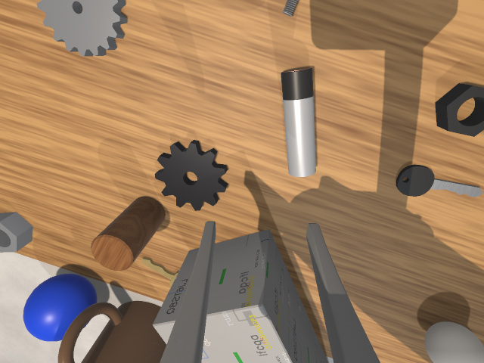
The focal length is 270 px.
With the gripper as reference, the cylinder at x=128, y=234 sits to the left.
The sideways correction needed to align the end effector with the bulb at x=453, y=344 is fifteen centimetres to the right.
Moving straight along its axis, the tool tip reaches the level of the gear at x=197, y=165 after six centimetres.
